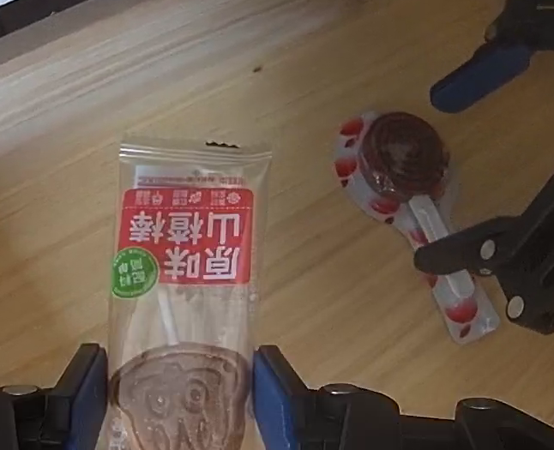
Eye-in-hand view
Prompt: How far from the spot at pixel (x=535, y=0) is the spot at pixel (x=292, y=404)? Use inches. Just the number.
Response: 6.8

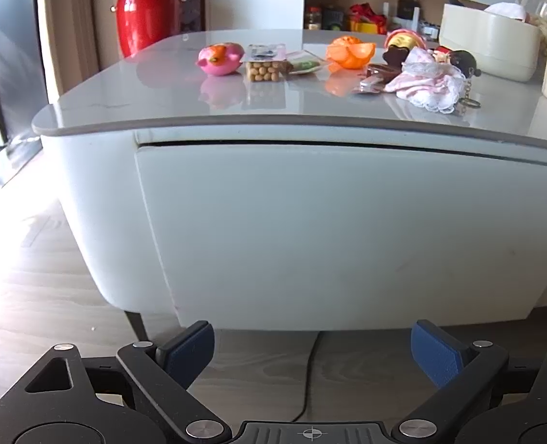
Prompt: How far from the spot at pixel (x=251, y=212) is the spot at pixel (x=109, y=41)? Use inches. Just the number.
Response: 58.5

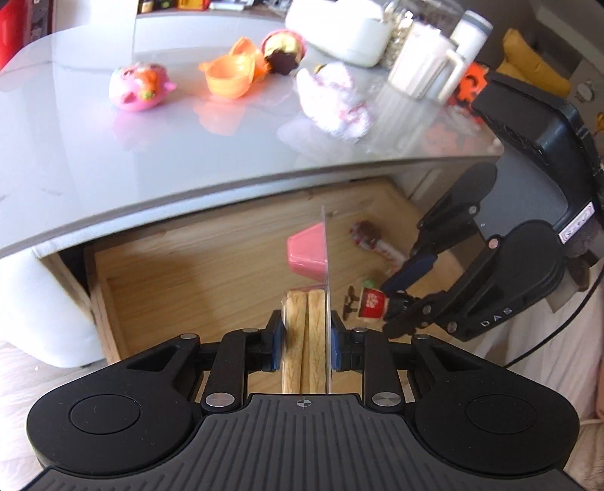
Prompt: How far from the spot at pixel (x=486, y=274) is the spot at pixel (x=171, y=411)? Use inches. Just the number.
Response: 7.1

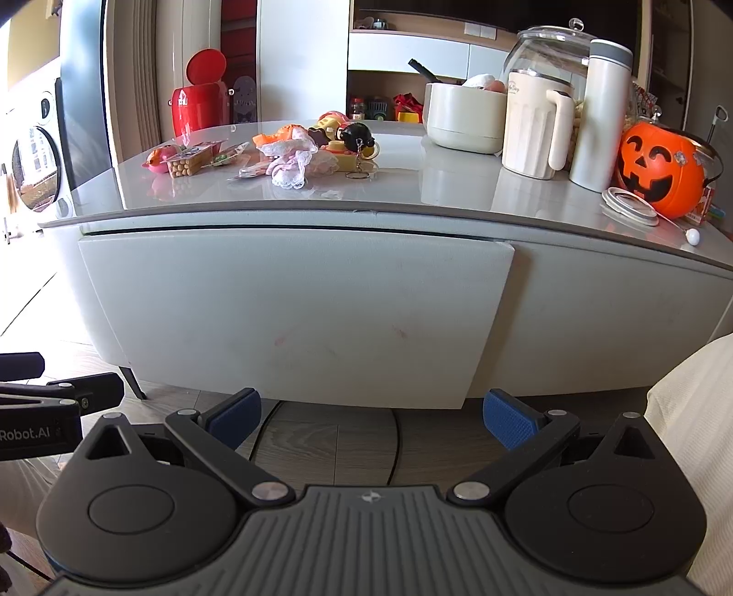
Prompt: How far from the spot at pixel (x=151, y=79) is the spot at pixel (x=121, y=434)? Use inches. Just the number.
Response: 69.9

